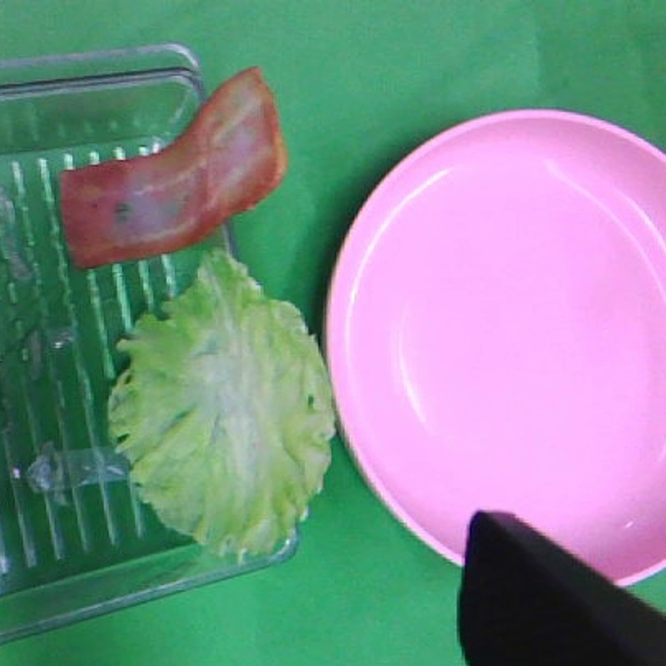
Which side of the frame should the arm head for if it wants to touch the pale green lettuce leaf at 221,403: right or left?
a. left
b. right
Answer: a
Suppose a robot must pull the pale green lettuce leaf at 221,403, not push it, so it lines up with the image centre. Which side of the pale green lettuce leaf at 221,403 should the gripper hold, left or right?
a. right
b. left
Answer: a
